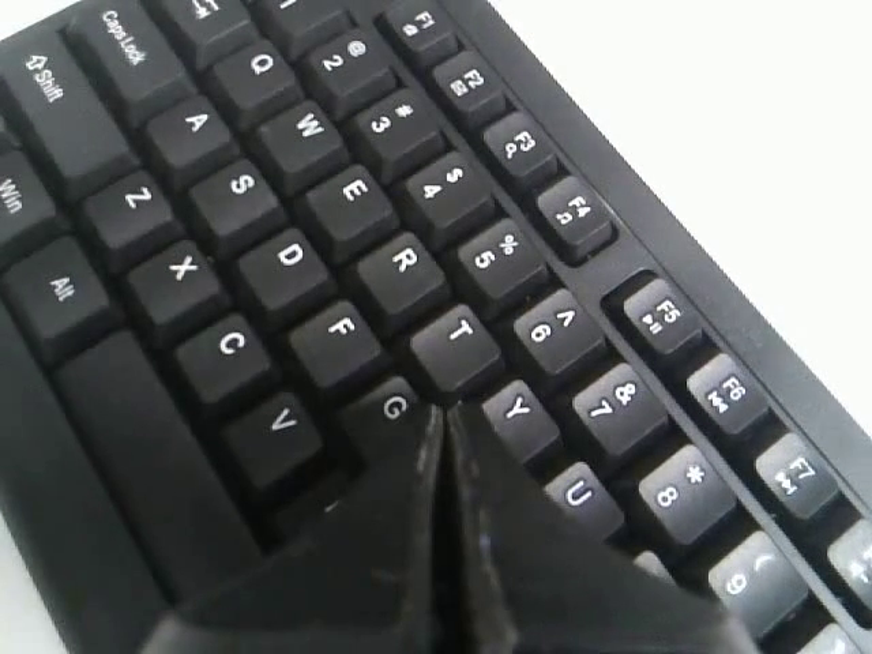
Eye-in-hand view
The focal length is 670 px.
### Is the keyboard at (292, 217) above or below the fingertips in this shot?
In the shot, the keyboard at (292, 217) is above the fingertips.

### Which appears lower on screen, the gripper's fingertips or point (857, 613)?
Point (857, 613) is lower in the photo.

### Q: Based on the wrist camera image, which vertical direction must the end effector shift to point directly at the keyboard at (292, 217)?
Up.

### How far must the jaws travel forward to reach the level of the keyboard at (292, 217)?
3.9 centimeters or so.

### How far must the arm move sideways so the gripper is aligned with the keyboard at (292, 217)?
3.1 centimeters to the left, roughly.

